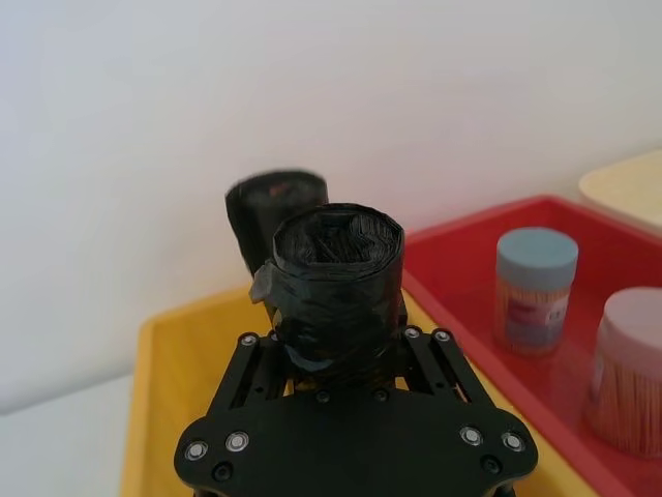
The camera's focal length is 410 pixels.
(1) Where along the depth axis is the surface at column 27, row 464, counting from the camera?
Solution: 28.8 centimetres.
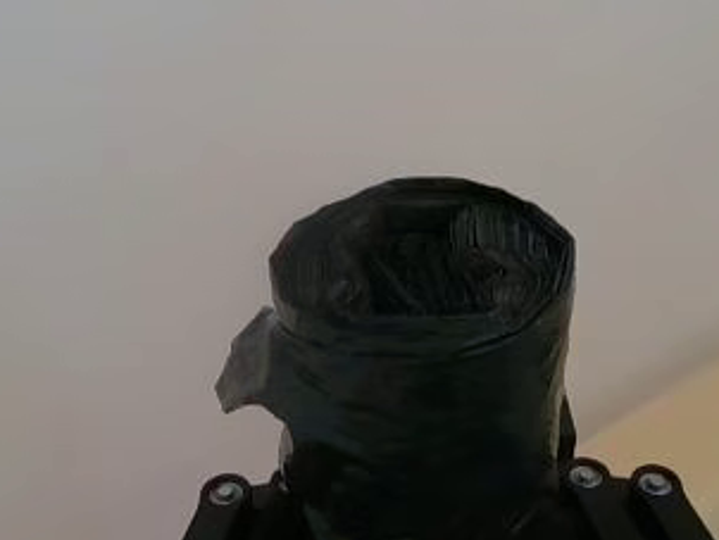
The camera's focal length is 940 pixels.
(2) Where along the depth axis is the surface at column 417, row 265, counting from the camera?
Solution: 14.3 centimetres.
